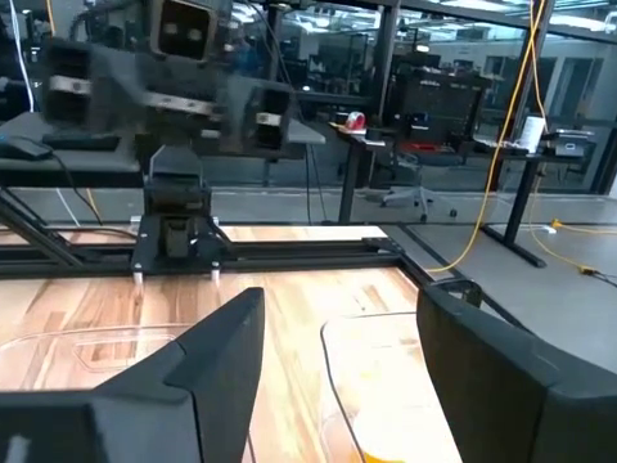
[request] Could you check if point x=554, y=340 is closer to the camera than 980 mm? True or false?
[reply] false
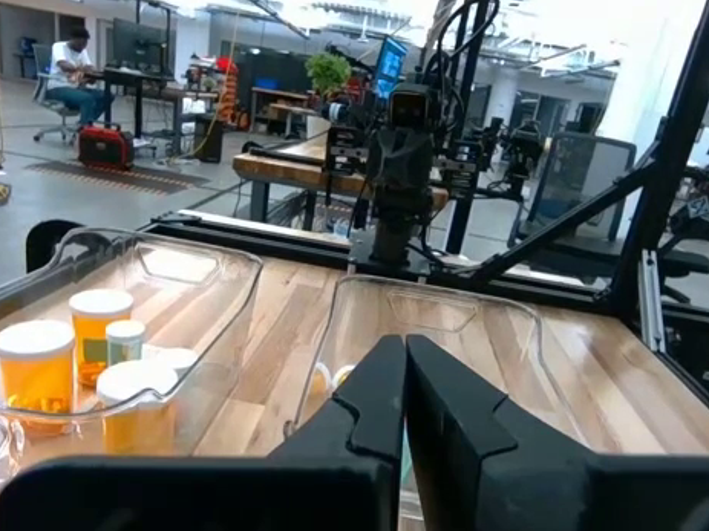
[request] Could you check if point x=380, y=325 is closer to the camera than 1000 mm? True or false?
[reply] true
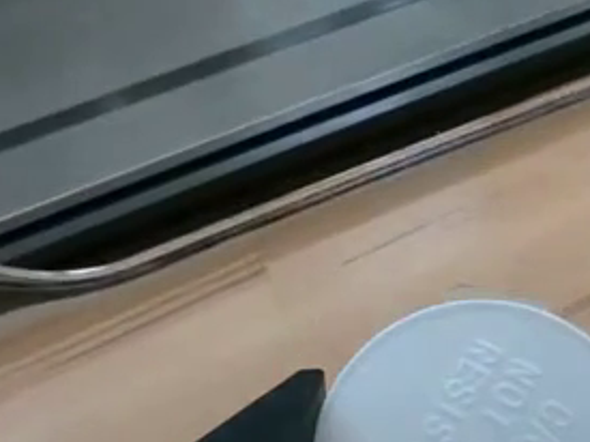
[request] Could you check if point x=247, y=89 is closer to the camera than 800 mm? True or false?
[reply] false
